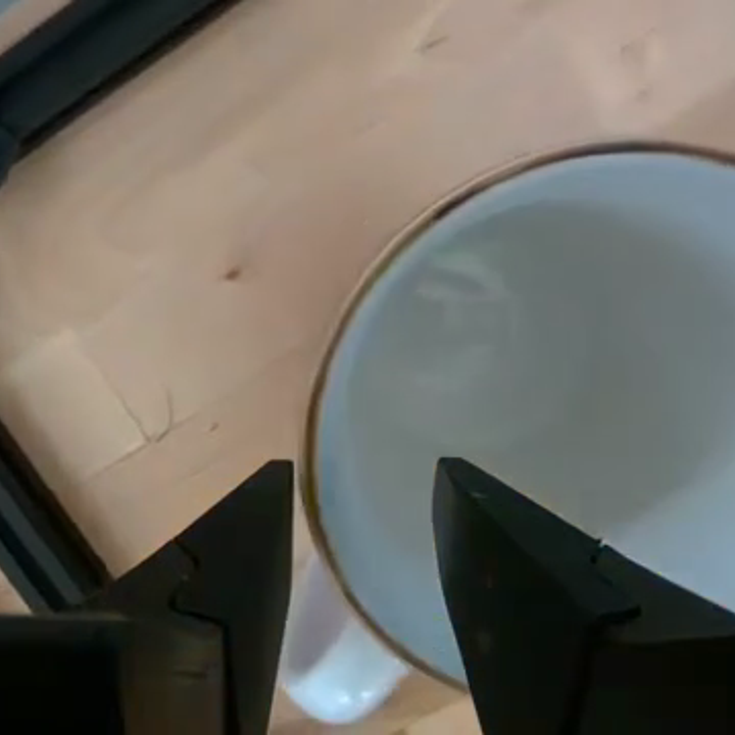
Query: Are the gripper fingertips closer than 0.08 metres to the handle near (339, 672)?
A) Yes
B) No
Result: B)
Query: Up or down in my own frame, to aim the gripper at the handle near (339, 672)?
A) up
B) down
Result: B)
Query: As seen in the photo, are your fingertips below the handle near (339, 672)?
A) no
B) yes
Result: A)
